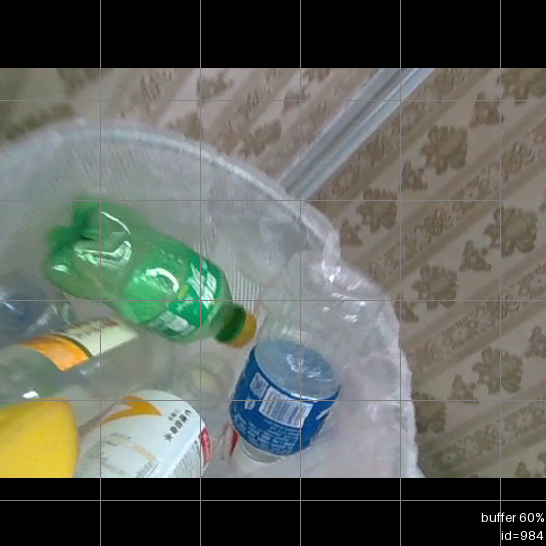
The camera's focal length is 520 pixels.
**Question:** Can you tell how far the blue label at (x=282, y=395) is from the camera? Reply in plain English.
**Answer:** The distance between the lens and the blue label at (x=282, y=395) is 31.8 cm.

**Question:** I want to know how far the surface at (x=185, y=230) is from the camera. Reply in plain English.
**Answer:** The surface at (x=185, y=230) sits 36.3 cm from the camera.

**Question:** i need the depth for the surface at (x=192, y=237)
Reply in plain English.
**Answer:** The scene depth at the surface at (x=192, y=237) is 36.7 cm.

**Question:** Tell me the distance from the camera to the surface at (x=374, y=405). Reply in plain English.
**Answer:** Along the camera's viewing axis, the surface at (x=374, y=405) is 30.3 cm out.

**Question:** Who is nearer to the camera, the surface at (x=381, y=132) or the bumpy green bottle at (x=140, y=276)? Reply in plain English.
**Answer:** Of the surface at (x=381, y=132) and the bumpy green bottle at (x=140, y=276), nearest the camera position is the bumpy green bottle at (x=140, y=276).

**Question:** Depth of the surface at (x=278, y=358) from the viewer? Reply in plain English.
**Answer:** The camera sees the surface at (x=278, y=358) at a depth of 34.1 cm.

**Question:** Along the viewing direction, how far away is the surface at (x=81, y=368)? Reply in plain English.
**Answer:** Along the camera's viewing axis, the surface at (x=81, y=368) is 29.9 cm out.

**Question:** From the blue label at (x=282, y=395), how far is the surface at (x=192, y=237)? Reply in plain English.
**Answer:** The blue label at (x=282, y=395) and the surface at (x=192, y=237) sit about 12.6 cm from each other.

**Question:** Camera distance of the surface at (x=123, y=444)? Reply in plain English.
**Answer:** The scene depth at the surface at (x=123, y=444) is 27.6 cm.

